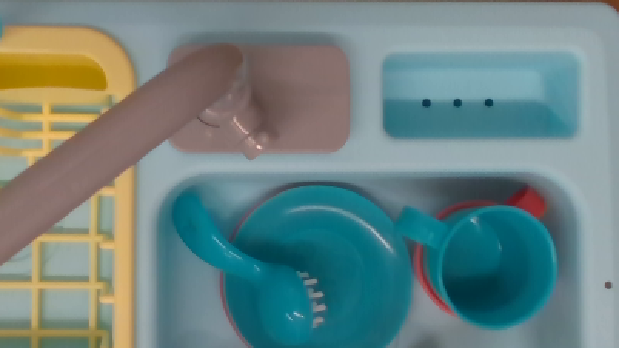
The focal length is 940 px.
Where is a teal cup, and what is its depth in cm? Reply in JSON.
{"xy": [490, 257], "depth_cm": 47.9}
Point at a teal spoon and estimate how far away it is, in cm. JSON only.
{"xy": [291, 307], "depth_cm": 46.0}
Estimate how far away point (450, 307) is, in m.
0.436
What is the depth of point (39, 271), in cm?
48.7
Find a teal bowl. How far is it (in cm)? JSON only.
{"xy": [328, 231], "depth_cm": 49.3}
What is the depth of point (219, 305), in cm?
49.4
